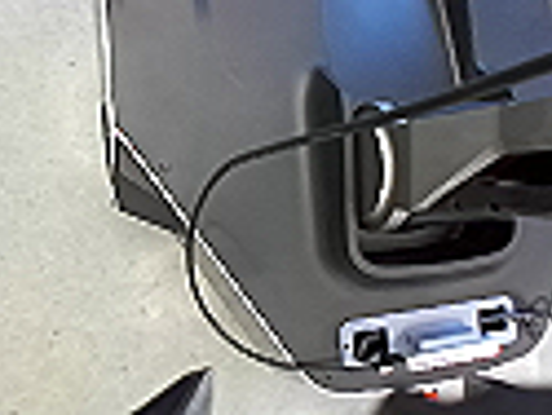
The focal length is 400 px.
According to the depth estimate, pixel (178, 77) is 40.3 cm from the camera.
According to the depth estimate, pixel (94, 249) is 67.8 cm from the camera.
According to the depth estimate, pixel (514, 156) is 28.0 cm from the camera.
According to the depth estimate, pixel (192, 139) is 40.3 cm from the camera.
